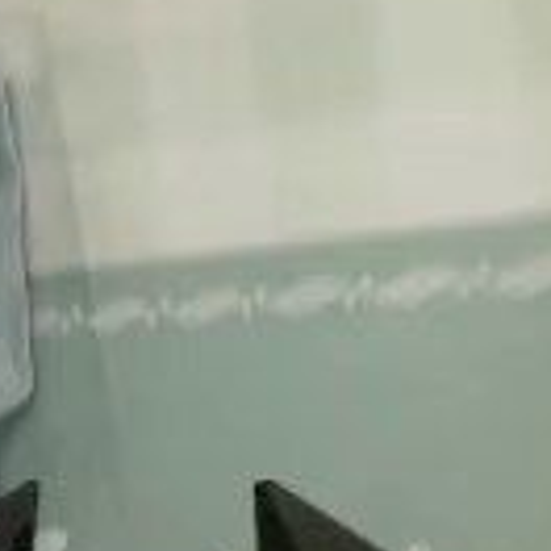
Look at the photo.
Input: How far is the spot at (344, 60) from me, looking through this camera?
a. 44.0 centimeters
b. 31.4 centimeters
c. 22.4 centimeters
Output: b.
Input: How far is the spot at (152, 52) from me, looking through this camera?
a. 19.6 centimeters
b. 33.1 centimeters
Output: b.
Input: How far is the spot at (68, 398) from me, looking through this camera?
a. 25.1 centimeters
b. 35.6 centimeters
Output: b.
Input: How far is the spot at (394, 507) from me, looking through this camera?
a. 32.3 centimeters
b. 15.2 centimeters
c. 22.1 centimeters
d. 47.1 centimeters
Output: a.
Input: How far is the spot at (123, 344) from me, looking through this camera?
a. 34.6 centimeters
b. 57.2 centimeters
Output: a.
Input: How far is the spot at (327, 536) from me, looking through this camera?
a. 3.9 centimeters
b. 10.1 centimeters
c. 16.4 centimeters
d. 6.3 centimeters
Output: c.
